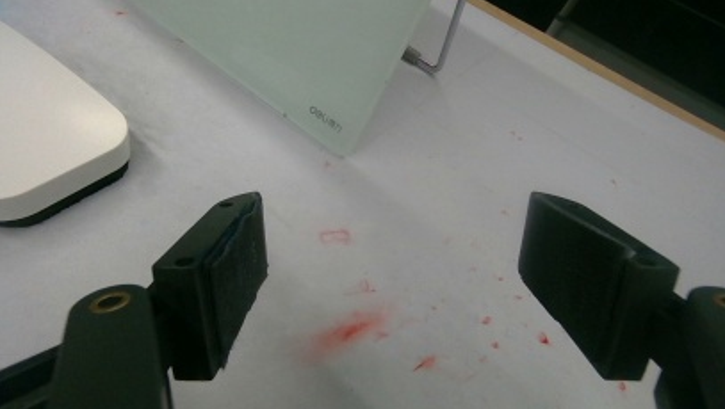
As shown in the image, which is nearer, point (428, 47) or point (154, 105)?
point (154, 105)

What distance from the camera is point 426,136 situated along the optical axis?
244 millimetres

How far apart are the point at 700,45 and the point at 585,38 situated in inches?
13.36

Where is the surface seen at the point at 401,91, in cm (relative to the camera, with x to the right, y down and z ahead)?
(2.7, -7.8, 26.8)

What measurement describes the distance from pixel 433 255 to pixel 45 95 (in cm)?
17.9

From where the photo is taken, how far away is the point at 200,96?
21.4 cm

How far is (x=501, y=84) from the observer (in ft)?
1.03

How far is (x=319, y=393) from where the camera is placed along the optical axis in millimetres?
133

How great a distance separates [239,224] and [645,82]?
5.663 ft

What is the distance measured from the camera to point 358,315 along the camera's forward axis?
6.14 inches

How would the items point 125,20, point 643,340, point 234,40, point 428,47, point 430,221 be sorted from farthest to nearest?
point 428,47 → point 125,20 → point 234,40 → point 430,221 → point 643,340

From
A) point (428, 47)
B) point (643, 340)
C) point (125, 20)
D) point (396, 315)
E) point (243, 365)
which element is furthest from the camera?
point (428, 47)

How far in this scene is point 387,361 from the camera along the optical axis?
147mm

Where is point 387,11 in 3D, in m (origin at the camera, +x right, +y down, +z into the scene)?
(0.011, -0.088, 0.176)

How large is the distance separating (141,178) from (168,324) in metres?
0.13

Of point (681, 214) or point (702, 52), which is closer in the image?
point (681, 214)

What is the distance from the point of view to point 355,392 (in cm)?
13.7

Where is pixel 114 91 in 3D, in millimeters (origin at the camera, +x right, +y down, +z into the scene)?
(-129, -59, 200)

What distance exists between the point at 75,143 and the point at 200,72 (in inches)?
3.89

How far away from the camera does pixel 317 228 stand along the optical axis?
179 millimetres

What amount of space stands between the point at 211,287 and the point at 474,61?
315mm

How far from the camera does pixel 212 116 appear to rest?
0.680 ft

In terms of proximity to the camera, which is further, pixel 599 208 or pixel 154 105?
pixel 599 208
